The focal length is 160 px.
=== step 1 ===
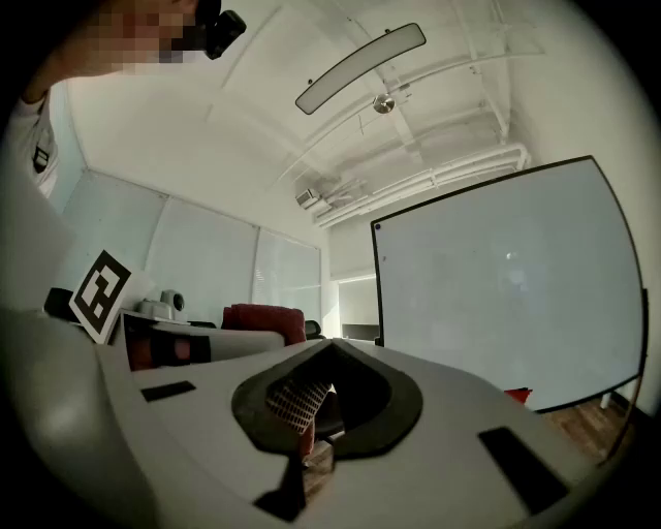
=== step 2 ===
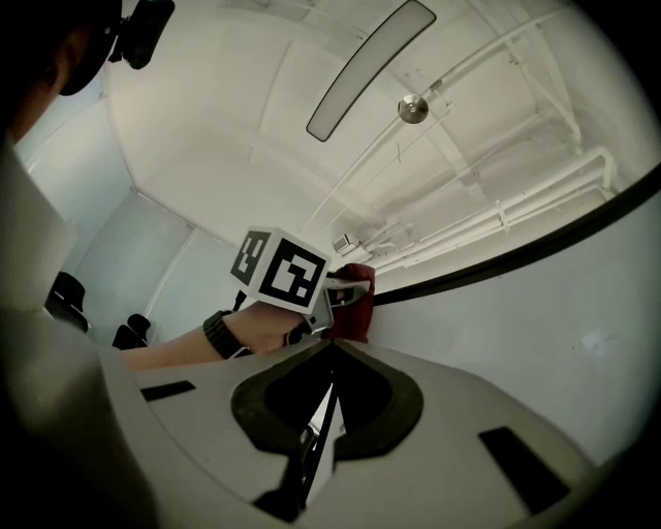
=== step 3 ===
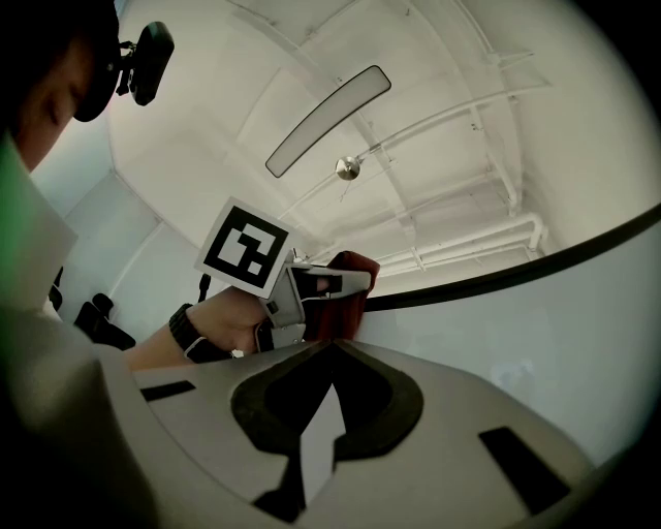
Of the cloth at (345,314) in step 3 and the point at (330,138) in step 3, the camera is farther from the point at (330,138) in step 3.
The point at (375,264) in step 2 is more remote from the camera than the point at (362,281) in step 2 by 198 centimetres.
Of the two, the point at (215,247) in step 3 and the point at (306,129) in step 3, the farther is the point at (306,129) in step 3.
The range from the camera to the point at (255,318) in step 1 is 12 centimetres.
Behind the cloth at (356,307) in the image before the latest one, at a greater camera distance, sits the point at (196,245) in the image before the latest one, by 123 centimetres.
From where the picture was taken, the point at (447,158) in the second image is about 130 centimetres away.
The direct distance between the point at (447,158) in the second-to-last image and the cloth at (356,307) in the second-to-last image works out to 203 centimetres.
